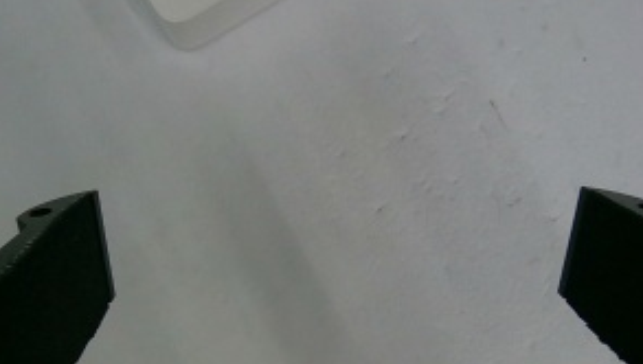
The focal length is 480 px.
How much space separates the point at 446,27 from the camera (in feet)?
0.712

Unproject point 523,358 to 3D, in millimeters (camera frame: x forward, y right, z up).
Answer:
(211, 88, -78)

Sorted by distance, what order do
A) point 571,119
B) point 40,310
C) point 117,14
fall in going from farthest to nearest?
point 571,119 → point 117,14 → point 40,310

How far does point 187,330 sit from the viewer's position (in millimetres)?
192

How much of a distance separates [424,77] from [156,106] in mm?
116

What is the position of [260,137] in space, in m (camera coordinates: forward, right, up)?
(0.202, -0.026, 0.019)

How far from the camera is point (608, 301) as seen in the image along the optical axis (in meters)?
0.092

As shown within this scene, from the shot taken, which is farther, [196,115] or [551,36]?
[551,36]

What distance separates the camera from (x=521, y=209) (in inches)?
8.50

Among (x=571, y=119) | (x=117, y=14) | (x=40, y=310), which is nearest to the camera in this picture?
(x=40, y=310)

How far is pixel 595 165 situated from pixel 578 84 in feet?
0.122

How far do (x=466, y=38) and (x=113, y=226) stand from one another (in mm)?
172

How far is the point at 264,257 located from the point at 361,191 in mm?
50

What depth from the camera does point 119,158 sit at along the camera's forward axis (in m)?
0.194

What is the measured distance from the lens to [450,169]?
21.3 cm

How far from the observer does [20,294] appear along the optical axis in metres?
0.066

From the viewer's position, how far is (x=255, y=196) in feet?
0.657

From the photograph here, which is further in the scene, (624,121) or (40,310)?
(624,121)

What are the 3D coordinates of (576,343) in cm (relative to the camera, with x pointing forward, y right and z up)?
(21.5, 11.2, -7.2)

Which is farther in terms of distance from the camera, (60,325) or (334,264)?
(334,264)

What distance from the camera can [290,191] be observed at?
20.3cm

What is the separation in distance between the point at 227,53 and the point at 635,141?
186 mm
